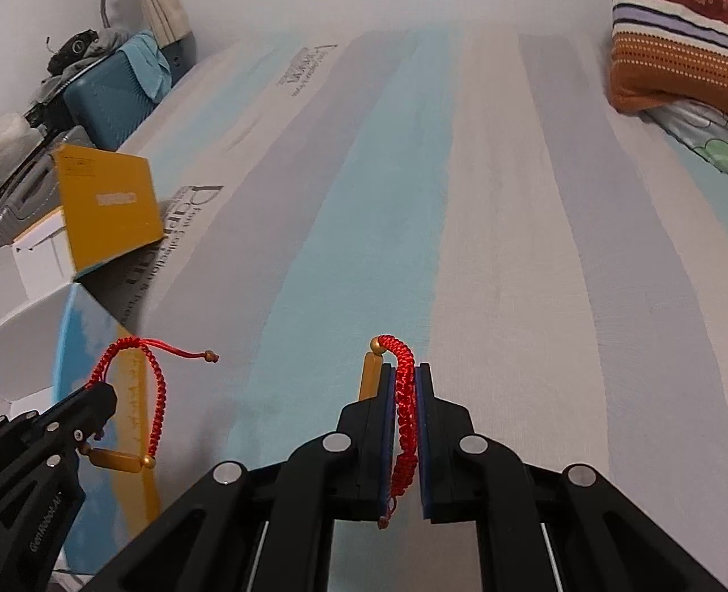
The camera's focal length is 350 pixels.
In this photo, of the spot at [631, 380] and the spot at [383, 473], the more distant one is the spot at [631, 380].
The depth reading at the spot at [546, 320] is 27.3 centimetres.
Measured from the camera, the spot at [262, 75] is 72.9 centimetres away.
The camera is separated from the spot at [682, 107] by 37.9 centimetres.
